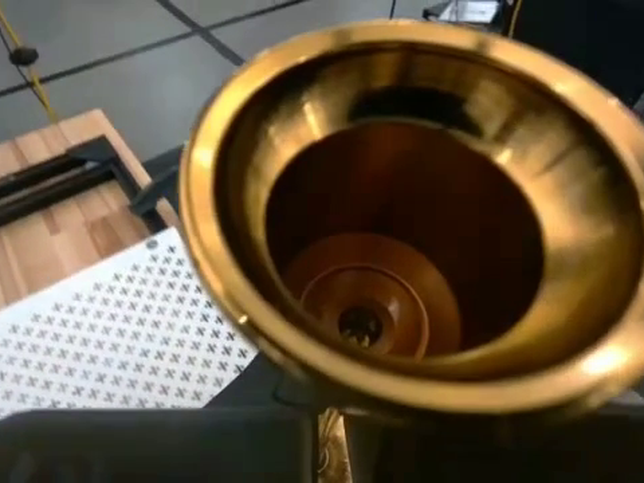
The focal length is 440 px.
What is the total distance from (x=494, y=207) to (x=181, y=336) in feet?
0.854

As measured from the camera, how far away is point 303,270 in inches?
4.06

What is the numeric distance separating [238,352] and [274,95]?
24.8cm

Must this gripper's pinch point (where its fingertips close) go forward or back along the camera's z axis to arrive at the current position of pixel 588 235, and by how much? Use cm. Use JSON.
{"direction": "back", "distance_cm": 3.2}

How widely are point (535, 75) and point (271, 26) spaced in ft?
9.782

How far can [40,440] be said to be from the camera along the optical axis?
3.3cm

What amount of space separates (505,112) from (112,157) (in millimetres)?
610

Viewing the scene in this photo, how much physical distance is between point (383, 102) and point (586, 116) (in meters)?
0.036

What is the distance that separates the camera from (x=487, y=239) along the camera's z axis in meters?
0.096

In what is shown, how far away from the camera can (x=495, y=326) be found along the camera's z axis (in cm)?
8.7

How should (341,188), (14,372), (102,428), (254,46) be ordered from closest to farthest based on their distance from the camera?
(102,428) → (341,188) → (14,372) → (254,46)

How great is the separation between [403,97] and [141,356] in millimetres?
270

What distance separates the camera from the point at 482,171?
94mm

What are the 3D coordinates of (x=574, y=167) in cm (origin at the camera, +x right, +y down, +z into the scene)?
(4.5, -1.3, 8.1)

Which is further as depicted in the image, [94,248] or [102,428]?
[94,248]

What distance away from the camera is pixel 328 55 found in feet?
0.267

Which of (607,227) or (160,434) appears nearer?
(160,434)

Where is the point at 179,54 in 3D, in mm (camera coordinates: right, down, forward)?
(-839, -1098, 2493)

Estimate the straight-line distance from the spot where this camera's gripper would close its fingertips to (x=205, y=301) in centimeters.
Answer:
23.1

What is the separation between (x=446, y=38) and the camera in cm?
8.5

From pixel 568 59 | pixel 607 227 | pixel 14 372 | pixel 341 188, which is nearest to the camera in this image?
pixel 607 227

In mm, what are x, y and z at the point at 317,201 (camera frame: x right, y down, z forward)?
(-1, -9, 99)

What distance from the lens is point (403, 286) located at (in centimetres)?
10.5

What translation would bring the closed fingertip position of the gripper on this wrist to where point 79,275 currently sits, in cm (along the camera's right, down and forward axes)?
(-19.3, 0.8, 22.0)

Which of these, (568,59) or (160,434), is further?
(568,59)

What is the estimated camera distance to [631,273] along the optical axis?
0.065m

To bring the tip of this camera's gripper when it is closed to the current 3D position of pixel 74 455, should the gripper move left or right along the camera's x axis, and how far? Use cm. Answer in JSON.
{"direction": "left", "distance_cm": 2.1}
